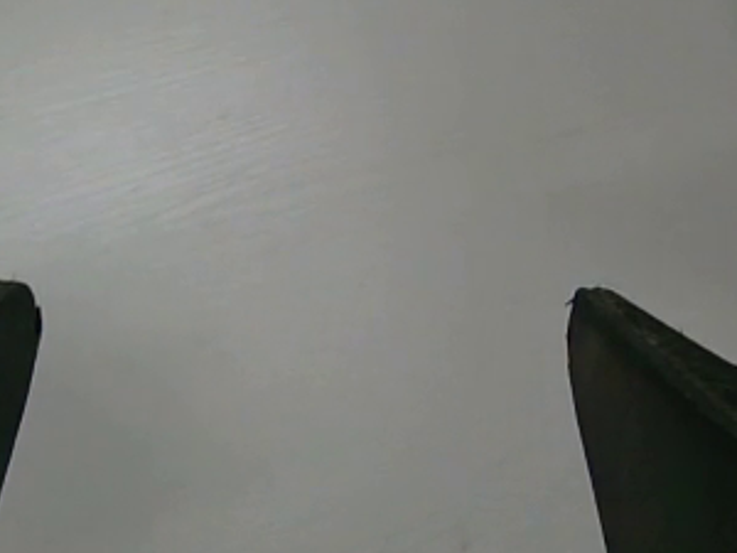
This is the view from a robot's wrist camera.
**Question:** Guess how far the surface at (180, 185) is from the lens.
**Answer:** approx. 46.9 cm

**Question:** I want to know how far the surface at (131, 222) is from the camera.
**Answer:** approx. 46.1 cm

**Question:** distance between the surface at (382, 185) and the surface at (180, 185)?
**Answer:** approx. 10.4 cm

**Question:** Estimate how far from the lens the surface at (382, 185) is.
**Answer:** approx. 50.0 cm

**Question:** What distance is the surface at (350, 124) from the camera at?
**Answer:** approx. 49.7 cm

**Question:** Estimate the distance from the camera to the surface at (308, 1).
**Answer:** approx. 49.6 cm

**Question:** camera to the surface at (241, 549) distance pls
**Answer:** approx. 46.6 cm

